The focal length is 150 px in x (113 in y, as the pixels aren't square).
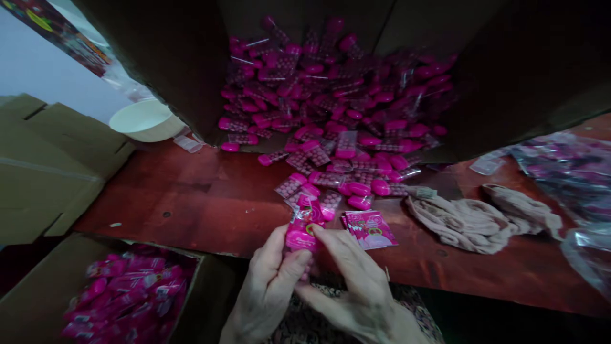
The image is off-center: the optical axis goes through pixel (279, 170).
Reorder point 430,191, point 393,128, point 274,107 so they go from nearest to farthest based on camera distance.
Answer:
point 430,191
point 393,128
point 274,107

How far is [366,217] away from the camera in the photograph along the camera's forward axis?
26.3 cm

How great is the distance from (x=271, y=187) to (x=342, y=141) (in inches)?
7.59

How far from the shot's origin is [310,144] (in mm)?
307

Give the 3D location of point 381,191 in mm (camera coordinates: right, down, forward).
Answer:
(181, 49, 268)

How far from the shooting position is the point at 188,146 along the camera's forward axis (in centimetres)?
37.3

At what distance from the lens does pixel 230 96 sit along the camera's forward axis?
35.5 cm

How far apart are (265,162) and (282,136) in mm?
112

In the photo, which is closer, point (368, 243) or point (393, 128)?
point (368, 243)

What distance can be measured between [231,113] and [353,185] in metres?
0.363

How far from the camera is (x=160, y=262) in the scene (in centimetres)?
36.2

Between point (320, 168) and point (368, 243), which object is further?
point (320, 168)

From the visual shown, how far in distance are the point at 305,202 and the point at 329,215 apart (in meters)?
0.136

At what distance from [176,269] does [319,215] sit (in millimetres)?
437

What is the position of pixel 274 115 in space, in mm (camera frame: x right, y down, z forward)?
(-14, -181, 368)

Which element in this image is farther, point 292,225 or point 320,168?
point 320,168

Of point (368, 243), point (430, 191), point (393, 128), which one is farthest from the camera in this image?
point (393, 128)

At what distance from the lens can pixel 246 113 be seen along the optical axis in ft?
1.297

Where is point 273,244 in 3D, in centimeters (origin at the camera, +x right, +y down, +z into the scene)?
(-0.6, 9.7, 14.9)

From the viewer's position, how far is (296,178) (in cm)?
30.8

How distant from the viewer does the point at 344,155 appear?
308 millimetres

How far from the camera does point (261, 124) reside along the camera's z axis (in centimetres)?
36.5

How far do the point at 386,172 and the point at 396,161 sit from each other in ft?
0.175
